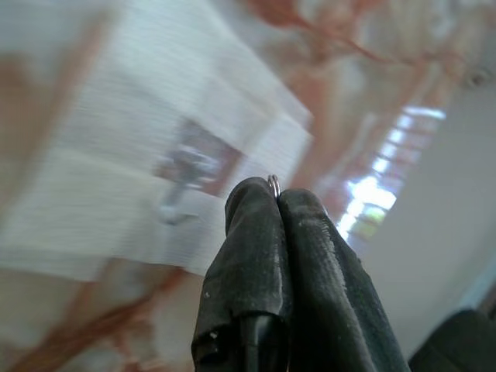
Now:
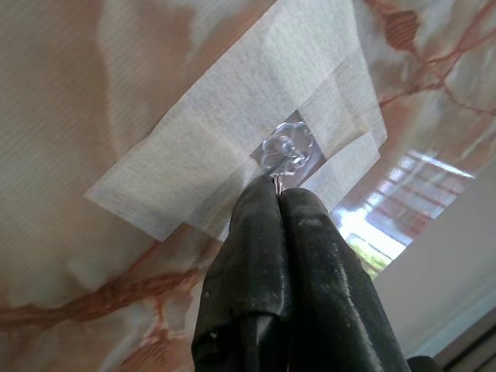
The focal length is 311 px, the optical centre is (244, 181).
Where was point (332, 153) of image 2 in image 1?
[249, 148]
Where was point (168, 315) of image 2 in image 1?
[133, 348]
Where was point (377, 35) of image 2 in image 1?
[251, 18]
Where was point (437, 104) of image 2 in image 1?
[356, 67]
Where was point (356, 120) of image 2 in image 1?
[267, 109]
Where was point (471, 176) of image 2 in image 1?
[429, 126]
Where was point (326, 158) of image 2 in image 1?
[246, 154]
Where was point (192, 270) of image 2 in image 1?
[142, 299]
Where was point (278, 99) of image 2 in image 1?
[161, 113]
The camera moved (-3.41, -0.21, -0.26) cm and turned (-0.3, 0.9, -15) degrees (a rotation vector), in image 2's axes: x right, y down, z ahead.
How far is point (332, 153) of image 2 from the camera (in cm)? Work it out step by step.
Match in image 1: (249, 148)
Lens distortion: small
Corrected for the turn = (249, 148) rotated by (0.3, -0.9, 15) degrees = (253, 148)
Shift in x = 253 - 332 = -79 px
Pixels from centre = 253 - 244 = 9 px
Depth = (focal length * move right - pixels from centre * move ahead) / shift = (311 * (-3.41) - 9 * (-0.26)) / (-79) = (-1060.51 - (-2.34)) / (-79) = -1058.17 / (-79) = 13.4 cm
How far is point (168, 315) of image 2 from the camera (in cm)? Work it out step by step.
Match in image 1: (133, 348)
Lens distortion: small
Corrected for the turn = (133, 348) rotated by (0.3, -0.9, 15) degrees = (88, 312)
Shift in x = 88 - 168 = -80 px
Pixels from centre = 88 - 244 = -156 px
Depth = (focal length * move right - pixels from centre * move ahead) / shift = (311 * (-3.41) - (-156) * (-0.26)) / (-80) = (-1060.51 - 40.56) / (-80) = -1101.07 / (-80) = 13.8 cm
